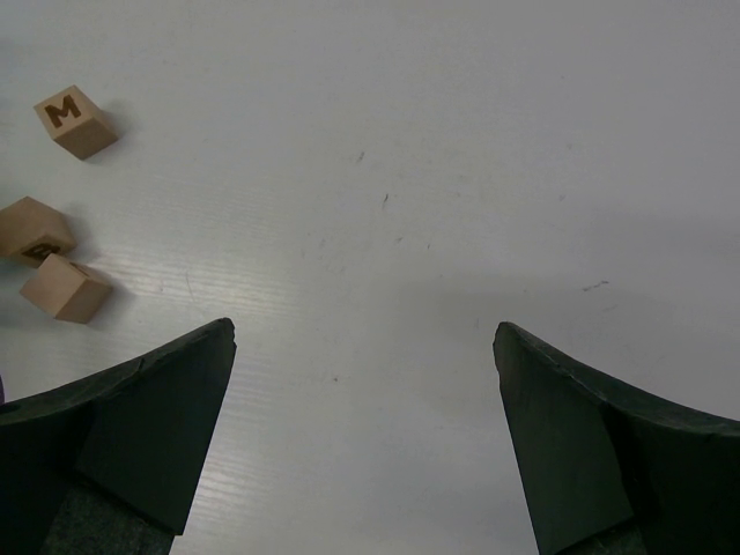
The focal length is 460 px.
- In the direction the gripper is pointing, how far off is the plain tan wood block @ [35, 231] (inches)?
= 4.4
- quick check: the plain tan wood block @ [35, 231] left or right of the tool tip
= left
